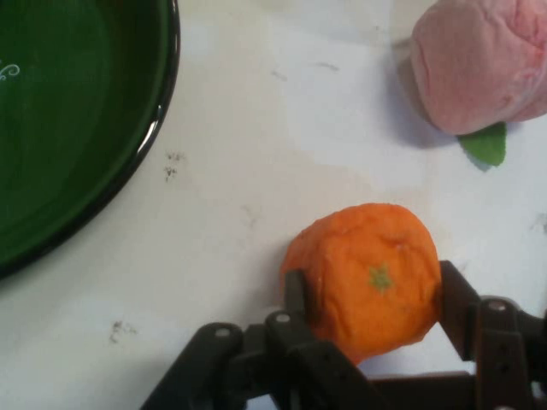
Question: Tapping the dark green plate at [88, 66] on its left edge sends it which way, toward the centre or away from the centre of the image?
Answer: Toward the centre.

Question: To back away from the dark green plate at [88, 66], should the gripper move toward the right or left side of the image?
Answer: Right.

